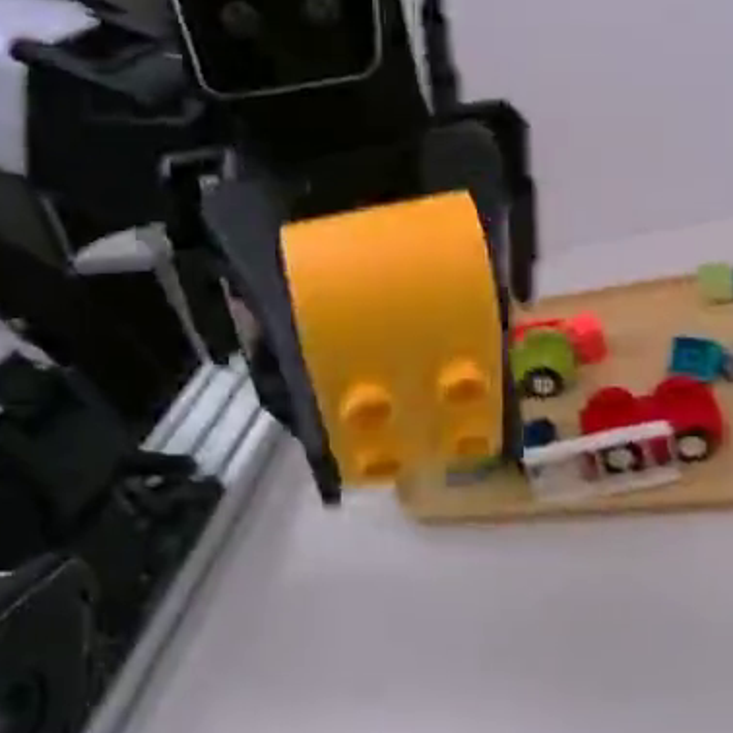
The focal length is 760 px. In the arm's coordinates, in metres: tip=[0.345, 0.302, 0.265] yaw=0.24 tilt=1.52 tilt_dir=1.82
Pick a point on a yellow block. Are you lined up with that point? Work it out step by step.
Yellow block: pixel (392, 282)
Where the gripper would land, going straight down: below the image
Offset right in the image ≈ -0.003 m
Offset up in the image ≈ 0.040 m
Image right, in the arm's axes = (cos(yaw), sin(yaw)) = (cos(0.24), sin(0.24)) = (0.971, 0.238)
Image up, in the arm's axes = (-sin(yaw), cos(yaw)) = (-0.238, 0.971)
Move = offset right · image right + offset up · image up = -0.003 · (0.971, 0.238) + 0.040 · (-0.238, 0.971) = (-0.012, 0.038) m
Goal = tip + move = (0.345, 0.302) + (-0.012, 0.038) = (0.333, 0.340) m
Length of the move = √((-0.012)² + 0.038²) = 0.040 m
Lined up (within 0.02 m)? 0.040 ≥ 0.02, so no
